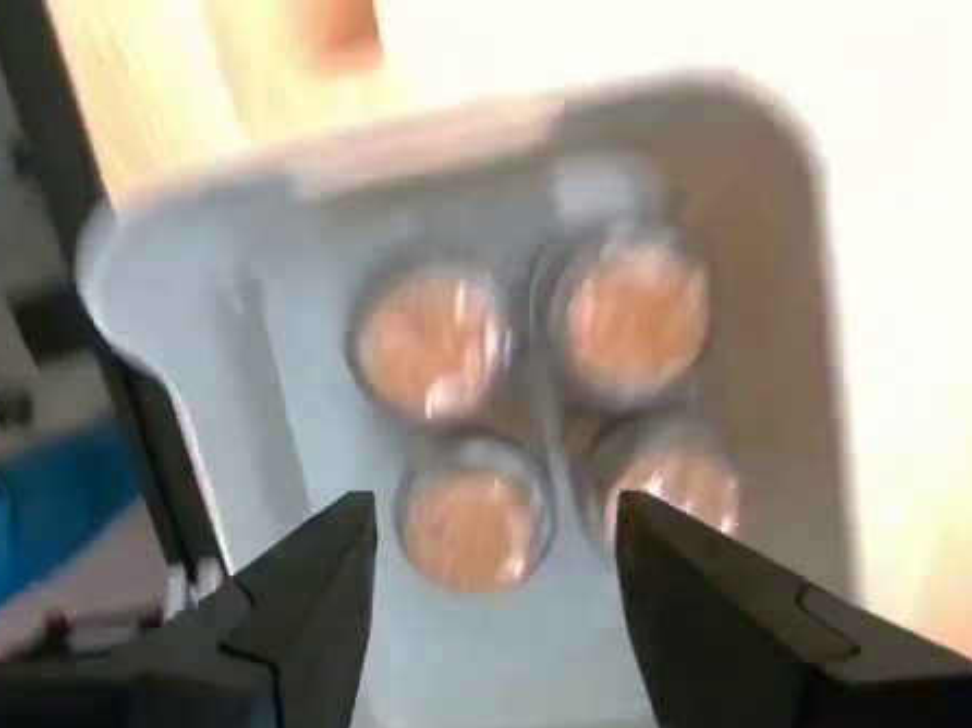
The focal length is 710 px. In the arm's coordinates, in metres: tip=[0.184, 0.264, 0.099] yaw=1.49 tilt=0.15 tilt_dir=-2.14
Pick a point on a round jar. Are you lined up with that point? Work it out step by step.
Round jar: pixel (432, 323)
Going straight down, the gripper lands at: (510, 355)
Gap right in the picture ≈ -0.017 m
Gap up in the picture ≈ 0.019 m
Picture right, in the arm's axes = (cos(yaw), sin(yaw)) = (cos(1.49), sin(1.49)) = (0.081, 0.997)
Picture up, in the arm's axes = (-sin(yaw), cos(yaw)) = (-0.997, 0.081)
Move = gap right · picture right + gap up · picture up = -0.017 · (0.081, 0.997) + 0.019 · (-0.997, 0.081) = (-0.020, -0.015) m
Target = tip + move = (0.184, 0.264) + (-0.020, -0.015) = (0.164, 0.249) m
Distance to move = √((-0.020)² + (-0.015)²) = 0.025 m
Lined up (within 0.02 m)? 0.025 ≥ 0.02, so no
